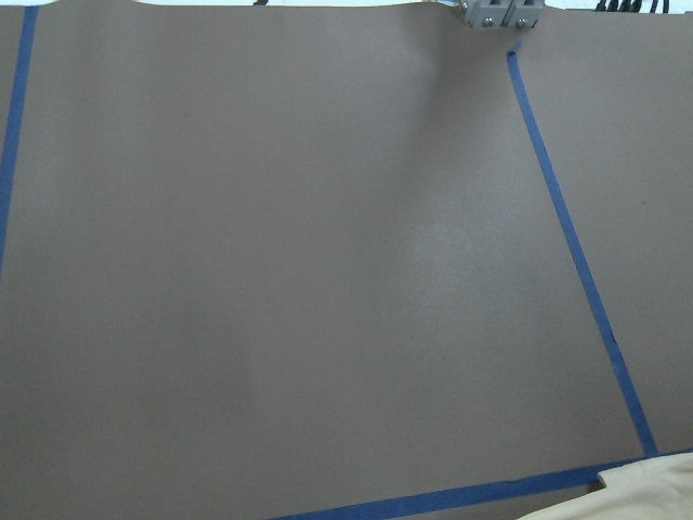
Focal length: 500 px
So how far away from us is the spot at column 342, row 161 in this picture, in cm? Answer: 38.4
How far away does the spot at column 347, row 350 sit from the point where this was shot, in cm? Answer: 32.4
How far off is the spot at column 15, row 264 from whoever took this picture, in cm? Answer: 32.0
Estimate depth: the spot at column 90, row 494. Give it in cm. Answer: 27.3
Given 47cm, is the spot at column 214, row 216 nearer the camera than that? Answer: Yep.
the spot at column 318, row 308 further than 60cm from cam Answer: Nope.
